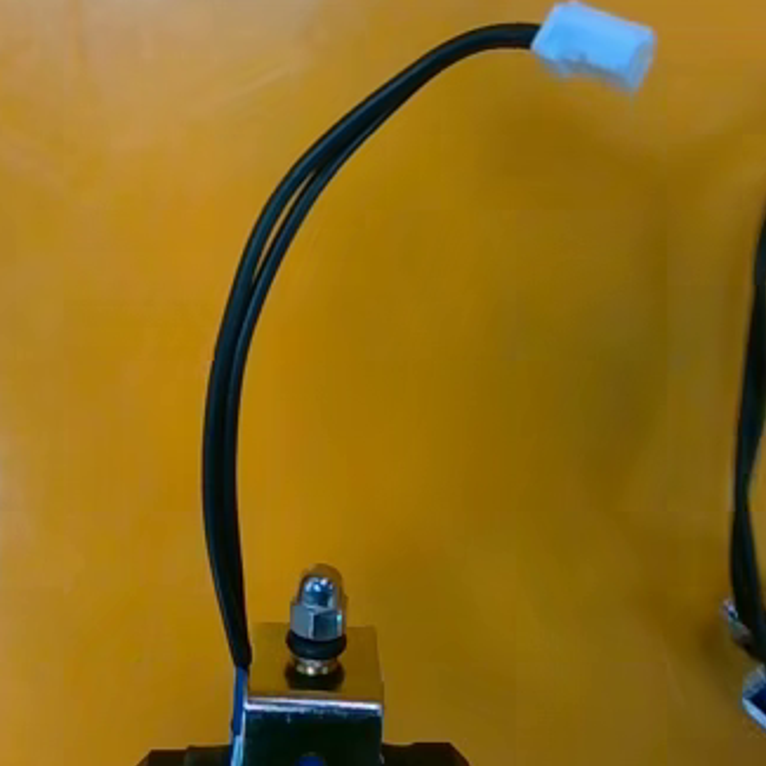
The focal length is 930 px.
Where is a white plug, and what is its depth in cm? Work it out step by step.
Pixel: (569, 38)
Endpoints: (541, 26), (649, 67)
Apparent size = sqrt((649 - 541)**2 + (67 - 26)**2) = 116 px
Physical size ~ 1.5 cm
Distance = focal length * physical size / apparent size = 930 * 1.5 / 116 = 12.0 cm
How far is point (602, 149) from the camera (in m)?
0.116
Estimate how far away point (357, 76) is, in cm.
11.6
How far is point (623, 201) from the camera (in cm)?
11.8
